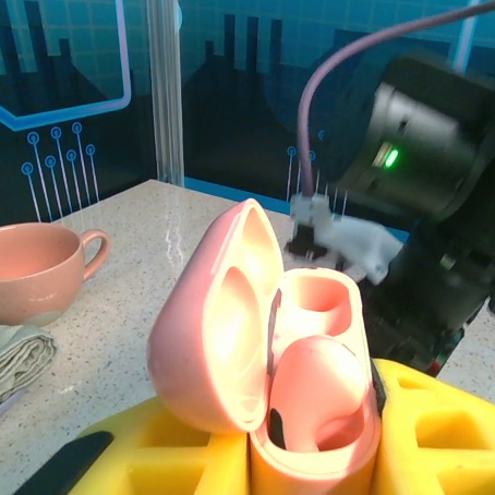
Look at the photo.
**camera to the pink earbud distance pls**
Relative to the camera, the pink earbud sits at a depth of 0.067 m.

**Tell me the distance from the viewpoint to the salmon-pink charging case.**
From the viewpoint of this photo, the salmon-pink charging case is 0.055 m away.

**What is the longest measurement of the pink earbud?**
At full length, the pink earbud measures close to 0.018 m.

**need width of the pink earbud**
To grasp the pink earbud, the gripper must open about 0.013 m.

